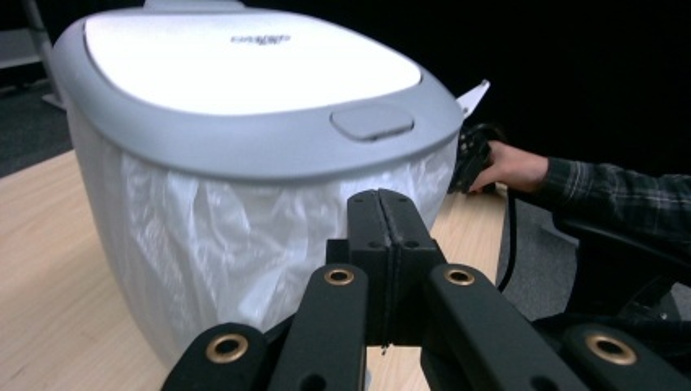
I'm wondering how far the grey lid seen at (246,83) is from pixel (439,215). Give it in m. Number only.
0.418
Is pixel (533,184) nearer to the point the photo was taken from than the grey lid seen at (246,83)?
No.
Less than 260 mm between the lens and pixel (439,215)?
No.
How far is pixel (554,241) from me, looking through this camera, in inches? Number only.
62.0
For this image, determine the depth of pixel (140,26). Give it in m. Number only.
0.187
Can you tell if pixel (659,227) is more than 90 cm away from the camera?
No.
